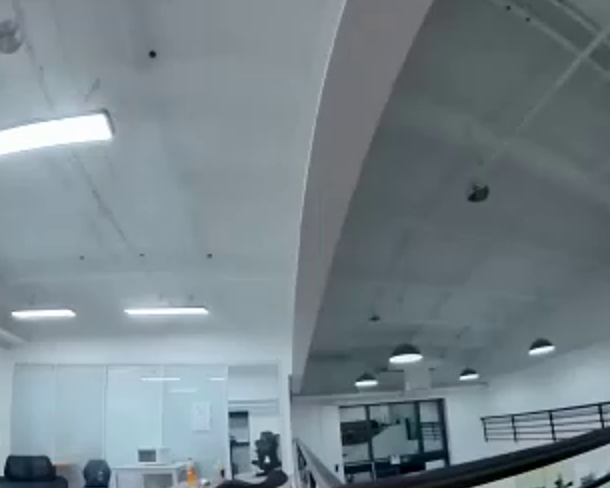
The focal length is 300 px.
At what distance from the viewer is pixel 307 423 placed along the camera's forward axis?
5.748 meters

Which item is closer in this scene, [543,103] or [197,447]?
[543,103]

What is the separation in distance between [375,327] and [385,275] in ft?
5.362

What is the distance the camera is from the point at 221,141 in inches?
121.03

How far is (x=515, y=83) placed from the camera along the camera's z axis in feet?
6.935

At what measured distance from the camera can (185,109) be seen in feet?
9.079

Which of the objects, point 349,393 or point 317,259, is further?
point 349,393

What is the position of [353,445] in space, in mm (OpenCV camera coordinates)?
(731, 4042, 5277)

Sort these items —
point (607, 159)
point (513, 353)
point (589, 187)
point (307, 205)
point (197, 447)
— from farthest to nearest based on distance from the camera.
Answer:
point (513, 353)
point (197, 447)
point (589, 187)
point (607, 159)
point (307, 205)

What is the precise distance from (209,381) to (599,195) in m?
6.331

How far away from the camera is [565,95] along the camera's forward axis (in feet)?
6.643

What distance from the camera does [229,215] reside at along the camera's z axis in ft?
13.039

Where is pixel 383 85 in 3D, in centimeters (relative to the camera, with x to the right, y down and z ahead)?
(21.6, -53.0, 99.1)

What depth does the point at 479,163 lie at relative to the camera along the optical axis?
2.867 m

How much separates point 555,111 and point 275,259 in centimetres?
394.7

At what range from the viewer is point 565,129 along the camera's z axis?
2.259m

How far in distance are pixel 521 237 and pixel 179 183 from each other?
4325mm

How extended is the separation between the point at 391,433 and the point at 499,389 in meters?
2.787

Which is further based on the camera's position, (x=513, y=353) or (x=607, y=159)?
(x=513, y=353)

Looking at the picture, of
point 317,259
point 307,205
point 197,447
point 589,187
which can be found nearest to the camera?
point 307,205

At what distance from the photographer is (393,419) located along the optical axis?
5.512 m

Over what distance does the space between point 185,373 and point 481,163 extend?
5.171 m

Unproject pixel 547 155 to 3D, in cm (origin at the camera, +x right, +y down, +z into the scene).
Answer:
(231.4, -111.8, 254.6)
